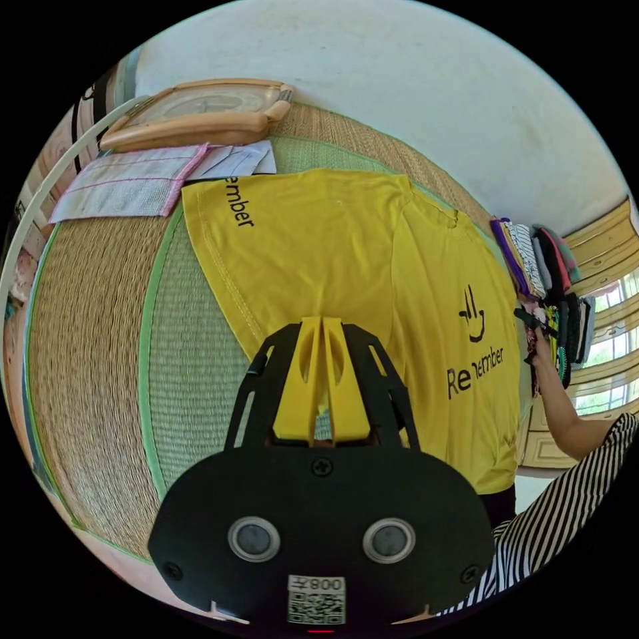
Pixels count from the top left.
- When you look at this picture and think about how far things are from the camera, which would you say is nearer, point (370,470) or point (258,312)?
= point (370,470)
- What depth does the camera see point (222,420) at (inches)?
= 5.3
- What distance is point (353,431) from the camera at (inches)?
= 2.4
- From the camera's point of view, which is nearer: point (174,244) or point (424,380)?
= point (174,244)
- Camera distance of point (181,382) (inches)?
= 5.1
